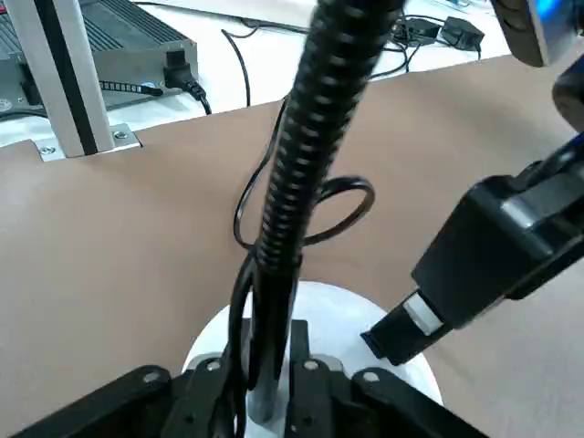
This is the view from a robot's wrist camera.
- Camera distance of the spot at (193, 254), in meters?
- About 0.251 m
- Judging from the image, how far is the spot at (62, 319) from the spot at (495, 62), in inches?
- About 31.2 in
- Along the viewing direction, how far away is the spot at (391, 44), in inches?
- About 26.8 in
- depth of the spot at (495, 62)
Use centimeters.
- About 67.5 cm
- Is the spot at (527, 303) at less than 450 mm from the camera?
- Yes
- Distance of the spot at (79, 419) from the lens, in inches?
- About 3.4 in
